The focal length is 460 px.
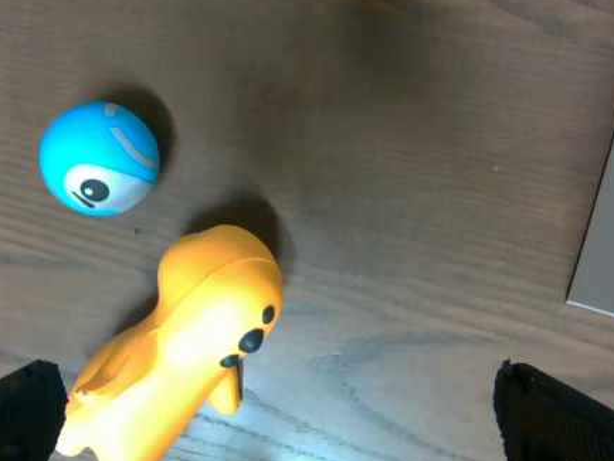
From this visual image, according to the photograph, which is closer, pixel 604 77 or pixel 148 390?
pixel 148 390

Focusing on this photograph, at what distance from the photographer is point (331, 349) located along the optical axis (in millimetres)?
275

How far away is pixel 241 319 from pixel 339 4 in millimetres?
190

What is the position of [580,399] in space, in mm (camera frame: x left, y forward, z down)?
(-43, 76, 27)

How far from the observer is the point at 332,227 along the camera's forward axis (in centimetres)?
27.3

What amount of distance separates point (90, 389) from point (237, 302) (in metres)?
0.072

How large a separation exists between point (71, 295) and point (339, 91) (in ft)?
0.657

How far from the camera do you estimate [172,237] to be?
268mm

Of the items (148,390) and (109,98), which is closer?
(148,390)

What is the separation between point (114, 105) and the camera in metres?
0.225

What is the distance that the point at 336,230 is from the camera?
27.3 cm

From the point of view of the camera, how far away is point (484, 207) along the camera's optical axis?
0.909 ft

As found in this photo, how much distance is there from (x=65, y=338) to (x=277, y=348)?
0.127m

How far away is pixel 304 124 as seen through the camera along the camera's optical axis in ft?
0.887

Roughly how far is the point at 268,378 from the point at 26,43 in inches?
9.73

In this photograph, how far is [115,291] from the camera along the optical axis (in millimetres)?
267

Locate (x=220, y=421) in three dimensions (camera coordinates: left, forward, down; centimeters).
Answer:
(5.2, 27.3, 11.5)

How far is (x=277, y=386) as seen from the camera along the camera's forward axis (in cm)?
27.4

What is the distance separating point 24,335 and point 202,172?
146 millimetres

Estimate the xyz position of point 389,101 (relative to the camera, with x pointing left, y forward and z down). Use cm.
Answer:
(-4.8, 27.3, -7.6)
